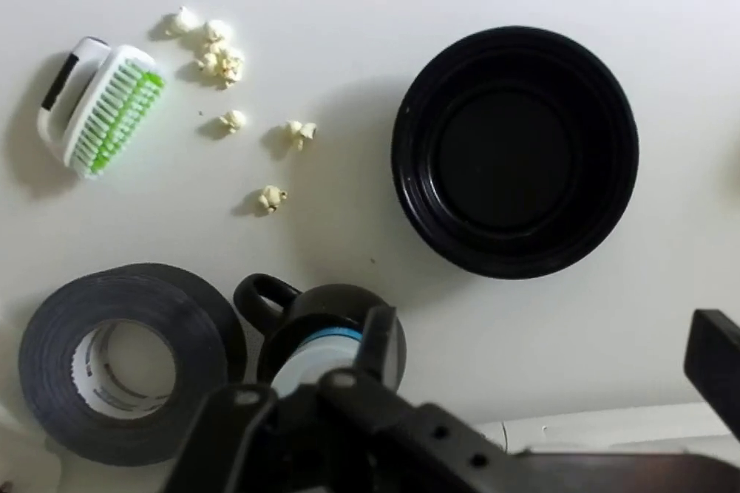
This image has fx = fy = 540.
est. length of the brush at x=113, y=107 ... 10 centimetres
